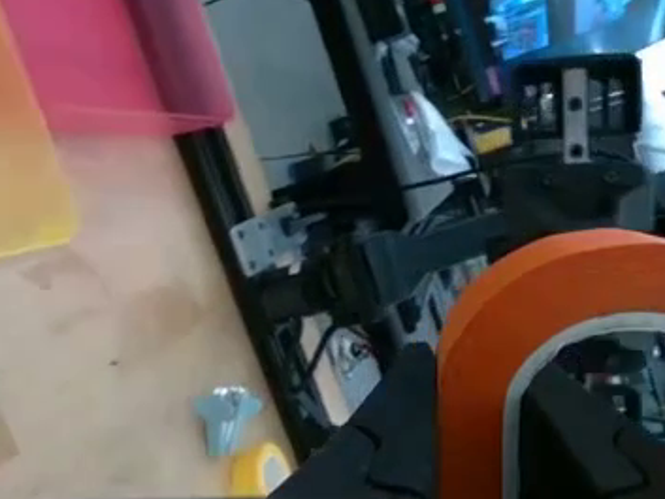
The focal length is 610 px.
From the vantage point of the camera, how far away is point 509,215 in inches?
9.67

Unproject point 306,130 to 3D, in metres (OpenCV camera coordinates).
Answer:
(-0.129, -0.629, 3.291)

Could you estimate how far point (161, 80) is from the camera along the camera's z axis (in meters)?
0.580

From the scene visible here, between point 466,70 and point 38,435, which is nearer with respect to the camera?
point 38,435

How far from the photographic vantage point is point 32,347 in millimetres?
370

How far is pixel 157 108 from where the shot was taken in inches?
22.67

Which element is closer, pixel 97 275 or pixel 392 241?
pixel 97 275

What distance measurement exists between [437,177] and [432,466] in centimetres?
95.2

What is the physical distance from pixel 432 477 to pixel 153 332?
1.435ft

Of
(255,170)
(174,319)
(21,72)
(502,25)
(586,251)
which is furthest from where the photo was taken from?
(502,25)

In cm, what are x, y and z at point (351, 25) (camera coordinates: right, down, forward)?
(2.9, -32.3, 88.5)

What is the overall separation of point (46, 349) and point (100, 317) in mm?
53

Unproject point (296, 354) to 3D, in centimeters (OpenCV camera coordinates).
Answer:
(-3.5, 11.0, 64.5)

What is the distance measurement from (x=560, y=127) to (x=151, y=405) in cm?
33.8

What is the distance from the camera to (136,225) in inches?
19.54

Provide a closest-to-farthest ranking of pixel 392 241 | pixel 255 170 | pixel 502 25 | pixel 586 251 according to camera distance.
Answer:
pixel 586 251 → pixel 392 241 → pixel 255 170 → pixel 502 25

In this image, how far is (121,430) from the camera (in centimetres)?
41.4

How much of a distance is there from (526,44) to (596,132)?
93.2cm

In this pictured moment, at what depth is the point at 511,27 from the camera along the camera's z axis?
1.046m

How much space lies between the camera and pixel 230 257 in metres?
0.602

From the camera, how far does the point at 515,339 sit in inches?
3.45

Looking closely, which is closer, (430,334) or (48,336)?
(48,336)
